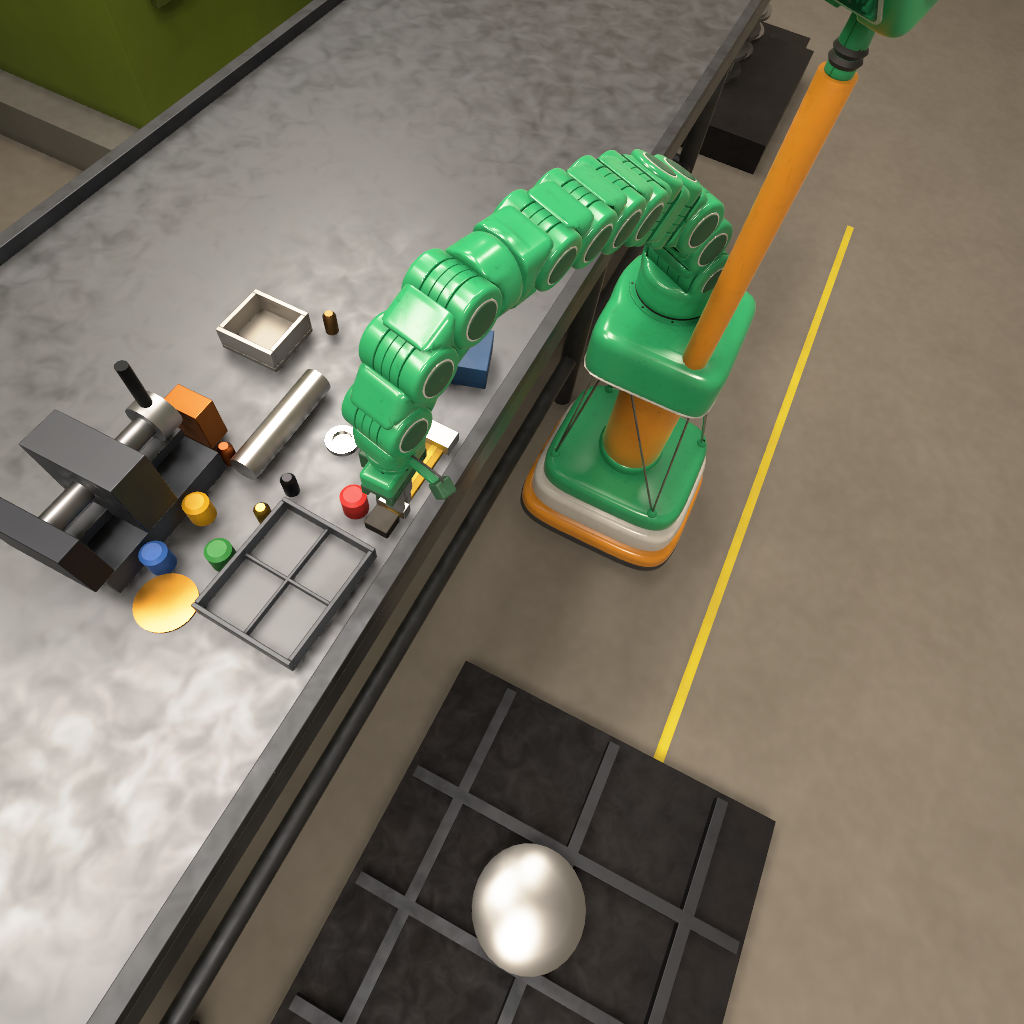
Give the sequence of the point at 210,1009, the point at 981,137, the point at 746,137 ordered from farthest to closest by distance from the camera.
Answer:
the point at 981,137
the point at 746,137
the point at 210,1009

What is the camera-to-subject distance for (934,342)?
2.630 meters

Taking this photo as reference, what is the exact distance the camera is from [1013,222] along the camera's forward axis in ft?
9.956

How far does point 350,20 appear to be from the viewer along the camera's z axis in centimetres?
180.1

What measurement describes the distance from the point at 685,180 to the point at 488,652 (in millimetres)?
1301

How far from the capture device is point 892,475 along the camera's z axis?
230.9 cm

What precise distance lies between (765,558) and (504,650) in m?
0.894

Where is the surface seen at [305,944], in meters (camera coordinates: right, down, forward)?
(-0.480, 1.005, 1.536)

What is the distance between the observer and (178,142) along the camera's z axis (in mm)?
1510

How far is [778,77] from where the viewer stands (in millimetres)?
3165

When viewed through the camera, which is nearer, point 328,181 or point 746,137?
point 328,181

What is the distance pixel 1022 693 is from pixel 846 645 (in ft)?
1.756

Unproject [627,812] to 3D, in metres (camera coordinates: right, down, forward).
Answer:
(0.292, 0.761, 1.673)

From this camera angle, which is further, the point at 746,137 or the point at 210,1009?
the point at 746,137

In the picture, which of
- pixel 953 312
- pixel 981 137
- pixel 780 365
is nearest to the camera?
pixel 780 365

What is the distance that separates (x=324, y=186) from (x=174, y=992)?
6.015 feet

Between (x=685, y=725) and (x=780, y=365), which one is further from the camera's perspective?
(x=780, y=365)

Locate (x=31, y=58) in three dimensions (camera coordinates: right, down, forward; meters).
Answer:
(-1.804, -1.703, 2.482)

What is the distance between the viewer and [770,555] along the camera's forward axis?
2.120 meters

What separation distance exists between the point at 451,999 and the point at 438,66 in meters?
2.269

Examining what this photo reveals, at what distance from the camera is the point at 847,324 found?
2.634 metres

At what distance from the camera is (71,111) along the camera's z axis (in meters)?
2.538

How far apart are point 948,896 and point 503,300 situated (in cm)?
192.5
